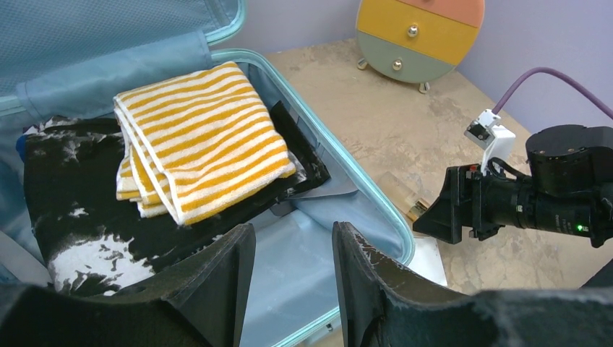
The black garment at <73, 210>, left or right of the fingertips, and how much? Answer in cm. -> left: 25.3
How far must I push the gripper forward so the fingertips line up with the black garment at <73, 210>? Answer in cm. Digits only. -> 11.9
